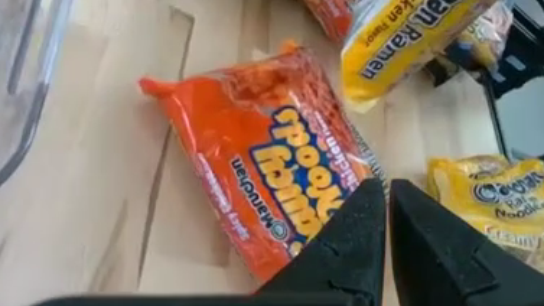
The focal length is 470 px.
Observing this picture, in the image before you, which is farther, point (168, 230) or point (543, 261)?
point (543, 261)

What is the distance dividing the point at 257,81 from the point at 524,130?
285.5 centimetres

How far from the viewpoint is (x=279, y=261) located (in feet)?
0.79

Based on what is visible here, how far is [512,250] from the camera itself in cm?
31.2

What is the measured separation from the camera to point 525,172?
0.36 metres

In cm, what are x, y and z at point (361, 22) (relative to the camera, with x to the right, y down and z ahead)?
(3.8, -5.6, 19.3)

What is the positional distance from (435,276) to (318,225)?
19.1cm

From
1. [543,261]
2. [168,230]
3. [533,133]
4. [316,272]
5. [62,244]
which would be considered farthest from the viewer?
[533,133]

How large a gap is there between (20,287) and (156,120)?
10.0 centimetres

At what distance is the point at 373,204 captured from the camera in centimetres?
8.9

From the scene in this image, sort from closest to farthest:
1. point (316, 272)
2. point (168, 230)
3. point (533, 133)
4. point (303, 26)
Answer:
point (316, 272) → point (168, 230) → point (303, 26) → point (533, 133)

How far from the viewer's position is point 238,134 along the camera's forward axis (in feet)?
0.83

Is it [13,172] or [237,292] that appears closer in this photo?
[13,172]

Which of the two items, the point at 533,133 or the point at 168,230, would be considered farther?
the point at 533,133

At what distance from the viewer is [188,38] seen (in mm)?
300

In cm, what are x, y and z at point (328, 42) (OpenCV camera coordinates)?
(4.7, -9.3, 38.5)

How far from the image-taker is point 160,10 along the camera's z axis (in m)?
0.30

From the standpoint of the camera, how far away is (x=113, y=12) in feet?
0.91

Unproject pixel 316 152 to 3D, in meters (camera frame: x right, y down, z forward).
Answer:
(0.027, -0.001, 0.273)

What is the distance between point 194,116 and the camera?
0.25 metres

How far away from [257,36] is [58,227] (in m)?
0.18

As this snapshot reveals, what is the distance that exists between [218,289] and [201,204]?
45 mm
